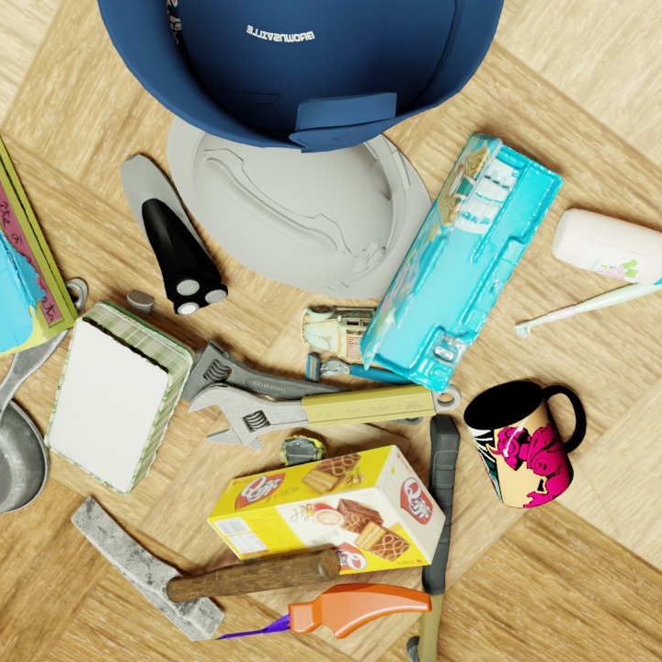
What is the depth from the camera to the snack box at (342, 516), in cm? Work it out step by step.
Edges: (211, 525), (434, 498)
Actual size across the line of sight ~ 23.3 cm
Apparent size = sqrt((434 - 211)**2 + (525 - 498)**2) = 225 px
Focal length ~ 840 px
Distance = focal length * actual size / apparent size = 840 * 23.3 / 225 = 87.0 cm
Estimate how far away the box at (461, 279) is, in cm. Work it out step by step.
Edges: (520, 153), (396, 374)
Actual size across the line of sight ~ 22.0 cm
Apparent size = sqrt((520 - 396)**2 + (374 - 153)**2) = 253 px
Distance = focal length * actual size / apparent size = 840 * 22.0 / 253 = 73.0 cm
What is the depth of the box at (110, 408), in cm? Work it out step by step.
Edges: (145, 320), (84, 471)
Actual size across the line of sight ~ 16.6 cm
Apparent size = sqrt((145 - 84)**2 + (471 - 320)**2) = 163 px
Distance = focal length * actual size / apparent size = 840 * 16.6 / 163 = 85.5 cm
